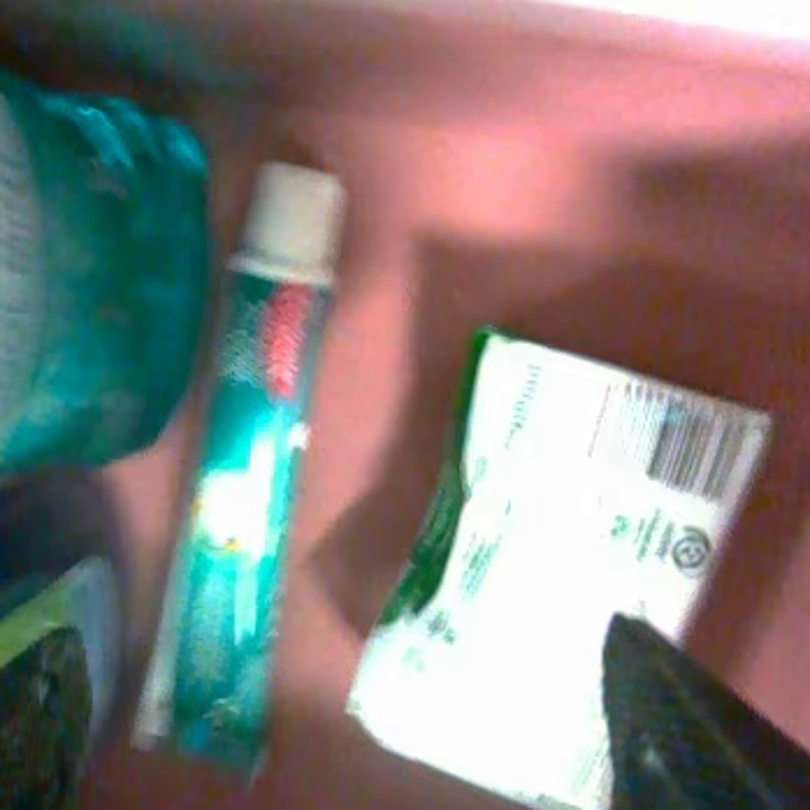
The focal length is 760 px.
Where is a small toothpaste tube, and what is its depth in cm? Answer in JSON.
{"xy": [203, 699], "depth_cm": 18.7}
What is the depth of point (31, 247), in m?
0.116
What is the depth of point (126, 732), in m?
0.200
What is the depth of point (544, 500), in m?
0.137
